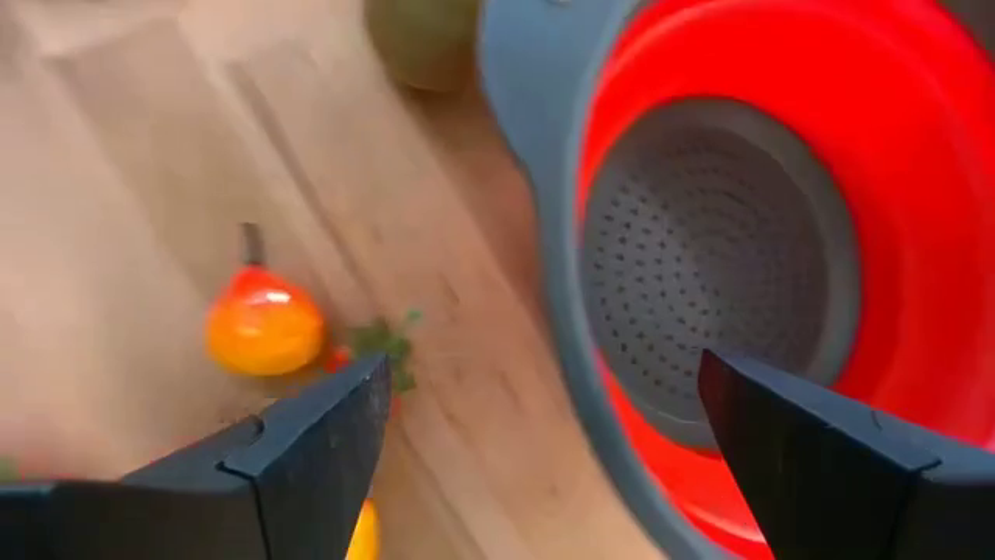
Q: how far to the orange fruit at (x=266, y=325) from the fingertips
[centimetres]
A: Estimated at 8.3 cm.
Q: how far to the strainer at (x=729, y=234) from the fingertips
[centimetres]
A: Estimated at 12.6 cm.
